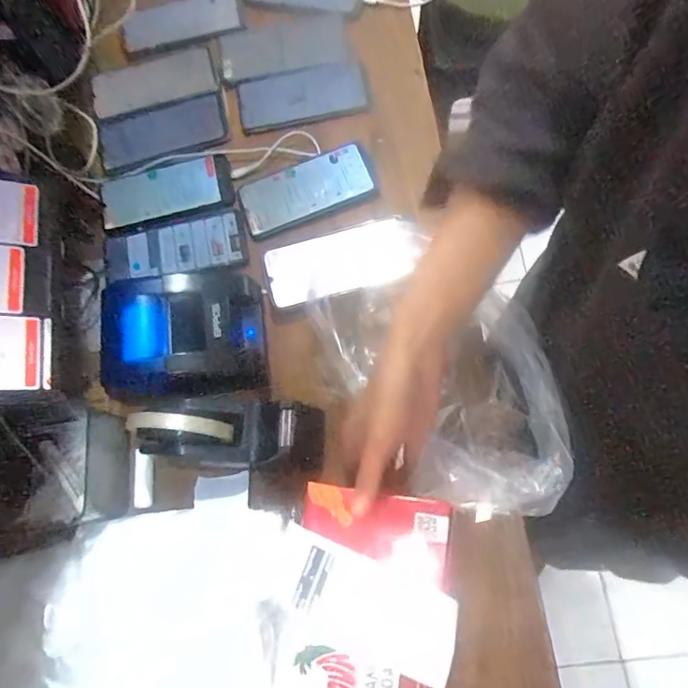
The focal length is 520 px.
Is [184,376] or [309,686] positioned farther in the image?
[184,376]

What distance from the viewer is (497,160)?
0.34 meters

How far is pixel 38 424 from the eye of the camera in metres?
0.54

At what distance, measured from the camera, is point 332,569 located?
0.38 metres

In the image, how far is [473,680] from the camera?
1.507ft

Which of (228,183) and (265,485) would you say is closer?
(265,485)

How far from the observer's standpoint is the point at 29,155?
0.65 metres

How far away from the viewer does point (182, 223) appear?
615mm

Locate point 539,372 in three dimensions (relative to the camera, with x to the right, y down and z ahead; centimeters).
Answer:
(16.1, 2.3, 42.9)

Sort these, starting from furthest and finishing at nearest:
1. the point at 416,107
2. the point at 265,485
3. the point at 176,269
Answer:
the point at 416,107
the point at 176,269
the point at 265,485

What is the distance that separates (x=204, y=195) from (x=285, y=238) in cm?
11.6

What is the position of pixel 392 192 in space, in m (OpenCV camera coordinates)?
(0.057, -0.179, 0.614)

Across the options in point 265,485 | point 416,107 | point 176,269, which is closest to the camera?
point 265,485

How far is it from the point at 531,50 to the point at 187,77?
534 millimetres

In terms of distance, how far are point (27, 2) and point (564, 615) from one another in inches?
58.06

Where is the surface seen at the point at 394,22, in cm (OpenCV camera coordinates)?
(6.9, -44.5, 72.3)

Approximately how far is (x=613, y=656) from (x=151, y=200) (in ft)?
4.16

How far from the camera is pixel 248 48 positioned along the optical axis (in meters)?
0.74

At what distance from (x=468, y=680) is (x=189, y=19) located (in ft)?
2.80

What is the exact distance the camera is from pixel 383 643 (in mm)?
360

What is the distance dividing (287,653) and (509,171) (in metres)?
0.36

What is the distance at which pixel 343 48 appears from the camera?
0.71 m

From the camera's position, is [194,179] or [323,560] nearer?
[323,560]
